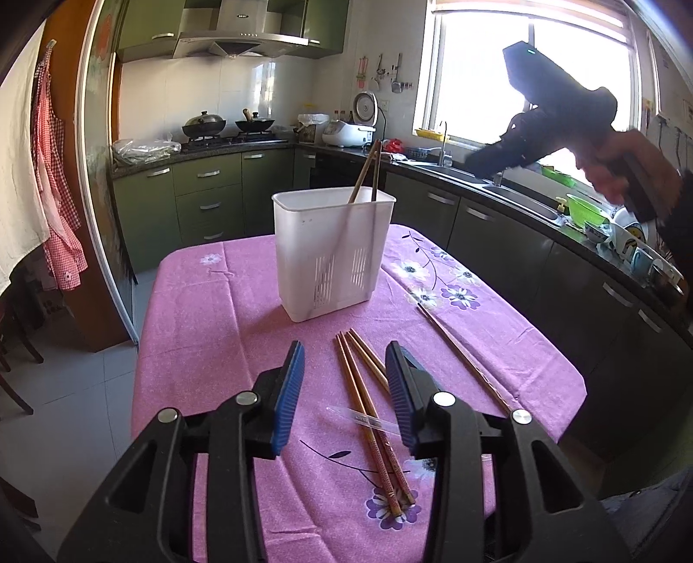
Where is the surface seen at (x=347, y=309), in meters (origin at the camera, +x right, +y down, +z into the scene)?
(0.005, 0.037, 0.382)

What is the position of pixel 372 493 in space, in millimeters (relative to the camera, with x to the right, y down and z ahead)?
(25, 181, 177)

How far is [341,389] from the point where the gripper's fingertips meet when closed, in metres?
0.160

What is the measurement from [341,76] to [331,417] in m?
2.390

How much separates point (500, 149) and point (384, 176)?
108.0 cm

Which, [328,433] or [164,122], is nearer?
[328,433]

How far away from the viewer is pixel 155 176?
1200 millimetres

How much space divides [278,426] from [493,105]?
5.988 feet

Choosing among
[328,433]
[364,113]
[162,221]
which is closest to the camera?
[328,433]

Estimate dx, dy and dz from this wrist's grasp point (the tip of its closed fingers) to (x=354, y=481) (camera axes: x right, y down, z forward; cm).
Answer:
(1.0, 13.8, 5.6)

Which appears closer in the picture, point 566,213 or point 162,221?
point 566,213

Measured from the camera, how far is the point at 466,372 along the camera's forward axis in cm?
29.9

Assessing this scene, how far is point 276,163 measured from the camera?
5.528 feet

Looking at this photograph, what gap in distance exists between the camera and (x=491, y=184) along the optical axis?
1105 mm

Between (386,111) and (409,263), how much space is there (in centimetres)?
165.7

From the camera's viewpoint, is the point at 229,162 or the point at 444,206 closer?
the point at 444,206

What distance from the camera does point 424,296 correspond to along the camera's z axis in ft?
1.394

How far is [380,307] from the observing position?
1.291 ft

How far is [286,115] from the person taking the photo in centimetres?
200.5

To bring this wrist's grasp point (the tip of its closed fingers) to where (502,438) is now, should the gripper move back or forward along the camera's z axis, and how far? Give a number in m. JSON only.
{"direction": "back", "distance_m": 0.067}

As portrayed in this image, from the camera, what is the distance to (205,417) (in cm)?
7.2

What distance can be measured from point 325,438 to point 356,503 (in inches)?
2.83

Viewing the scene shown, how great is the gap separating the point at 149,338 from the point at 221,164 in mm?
1524

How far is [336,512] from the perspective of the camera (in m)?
0.159

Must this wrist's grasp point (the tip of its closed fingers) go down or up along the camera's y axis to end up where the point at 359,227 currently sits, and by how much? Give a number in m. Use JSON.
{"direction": "up", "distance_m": 0.101}

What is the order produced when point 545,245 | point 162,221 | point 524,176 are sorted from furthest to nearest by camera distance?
1. point 162,221
2. point 524,176
3. point 545,245

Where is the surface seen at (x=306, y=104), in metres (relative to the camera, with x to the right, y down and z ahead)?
(-0.342, -1.635, 2.021)
